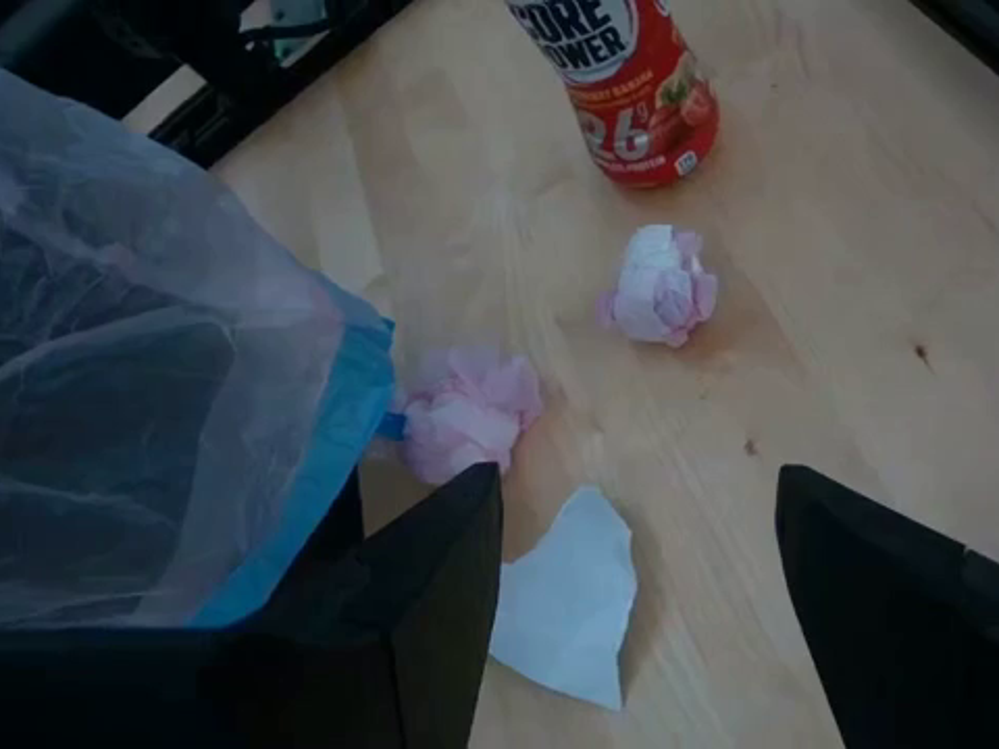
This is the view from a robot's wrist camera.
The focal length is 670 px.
Is the crumpled pink wad rightward of where the gripper currently is? Answer yes or no.
Answer:
No.
Is the flat white paper scrap rightward of where the gripper currently is? Answer yes or no.
Answer:
No.
I want to know the distance between the gripper fingertips and the red-labelled bottle.
Answer:
24.3 cm.
How far is the flat white paper scrap in front of your fingers, counting only the gripper's forward direction?
Answer:
13.1 cm.
